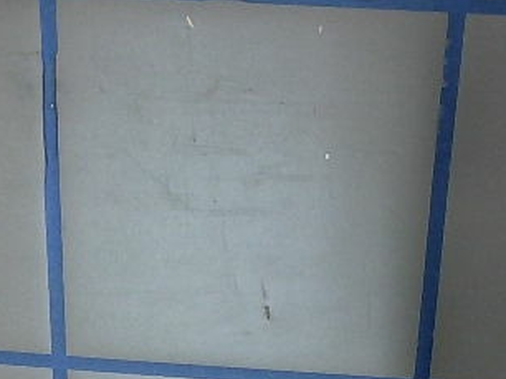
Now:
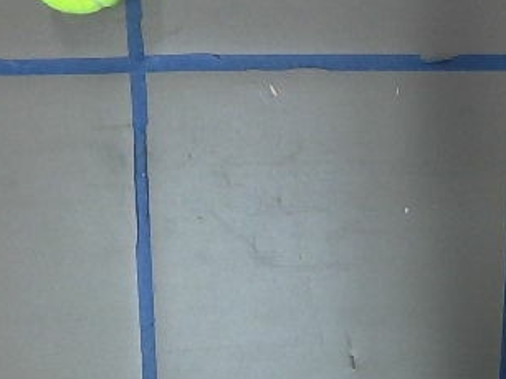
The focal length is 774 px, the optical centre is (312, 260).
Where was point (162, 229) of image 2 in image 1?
[72, 165]
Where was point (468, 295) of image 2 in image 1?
[389, 249]
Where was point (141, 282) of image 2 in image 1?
[49, 219]
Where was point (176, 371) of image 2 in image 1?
[84, 314]
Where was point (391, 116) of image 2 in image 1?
[313, 55]
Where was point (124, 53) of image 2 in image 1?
out of view
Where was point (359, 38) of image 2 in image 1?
out of view
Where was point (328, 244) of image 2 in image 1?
[244, 188]
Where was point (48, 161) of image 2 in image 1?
out of view
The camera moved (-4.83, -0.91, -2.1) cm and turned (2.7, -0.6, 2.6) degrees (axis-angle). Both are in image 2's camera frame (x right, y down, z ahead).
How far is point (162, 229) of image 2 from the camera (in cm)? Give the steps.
In image 1: (72, 165)
Lens distortion: small
With the camera's turn undone = (72, 165) rotated by (-2.7, 0.6, -2.6) degrees = (79, 213)
Parallax in x = 79 − 162 = -83 px
Pixels from centre = 79 − 312 = -233 px
Depth = (focal length × move right − pixels from centre × move ahead) / parallax = (774 × (-4.83) − (-233) × (-2.1)) / (-83) = (-3738.42 − 489.3) / (-83) = -4227.72 / (-83) = 50.9 cm
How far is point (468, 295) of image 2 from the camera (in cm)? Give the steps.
In image 1: (389, 249)
Lens distortion: small
With the camera's turn undone = (389, 249) rotated by (-2.7, 0.6, -2.6) degrees = (397, 282)
Parallax in x = 397 − 468 = -71 px
Pixels from centre = 397 − 312 = 85 px
Depth = (focal length × move right − pixels from centre × move ahead) / parallax = (774 × (-4.83) − 85 × (-2.1)) / (-71) = (-3738.42 − (-178.5)) / (-71) = -3559.92 / (-71) = 50.1 cm
